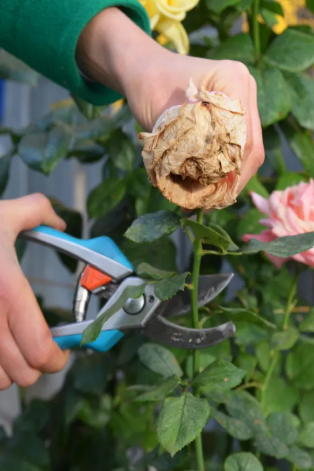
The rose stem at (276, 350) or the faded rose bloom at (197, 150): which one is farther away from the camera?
The rose stem
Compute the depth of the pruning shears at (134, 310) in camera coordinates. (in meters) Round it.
Roughly 0.63m
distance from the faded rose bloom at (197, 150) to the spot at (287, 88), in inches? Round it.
Roughly 11in
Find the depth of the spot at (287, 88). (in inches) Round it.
Roughly 29in
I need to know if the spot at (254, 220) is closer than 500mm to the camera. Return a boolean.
False
